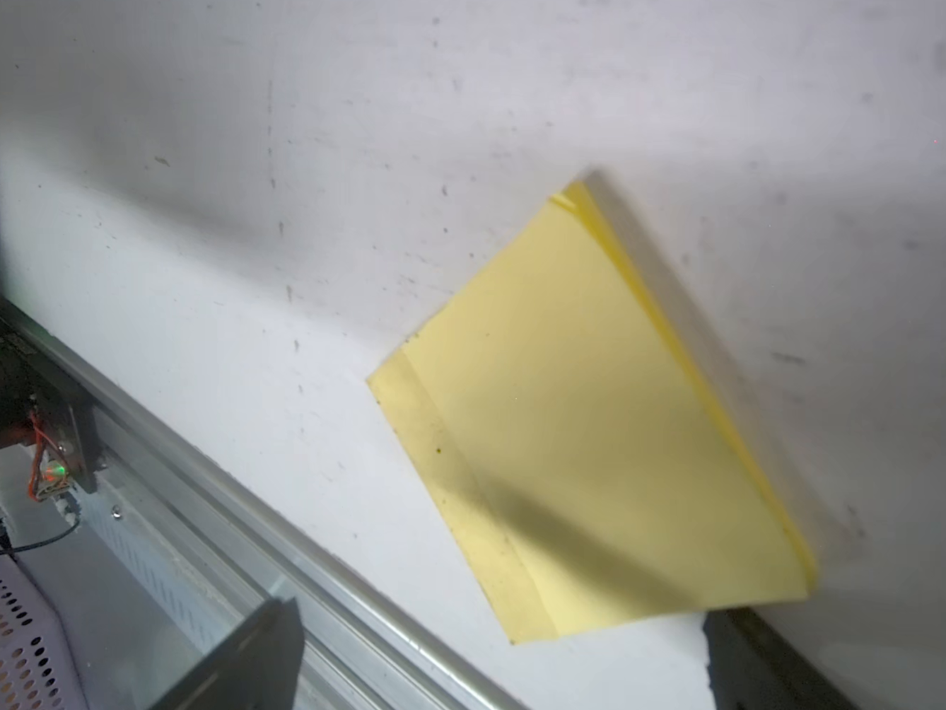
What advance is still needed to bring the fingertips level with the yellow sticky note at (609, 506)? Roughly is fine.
14 mm
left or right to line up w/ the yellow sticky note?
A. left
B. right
B
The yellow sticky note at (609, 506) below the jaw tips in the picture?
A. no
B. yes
A
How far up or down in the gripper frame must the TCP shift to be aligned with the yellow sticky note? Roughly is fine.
Up 16 mm
